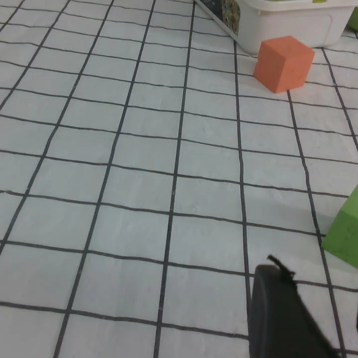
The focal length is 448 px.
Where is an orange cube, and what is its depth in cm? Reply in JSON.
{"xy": [284, 62], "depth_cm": 39.1}
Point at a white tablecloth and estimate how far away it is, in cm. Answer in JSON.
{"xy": [52, 174], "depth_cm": 30.5}
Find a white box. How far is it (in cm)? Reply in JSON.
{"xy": [291, 23], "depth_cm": 43.9}
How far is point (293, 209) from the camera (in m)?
0.302
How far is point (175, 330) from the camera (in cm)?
22.9
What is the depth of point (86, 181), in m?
0.303
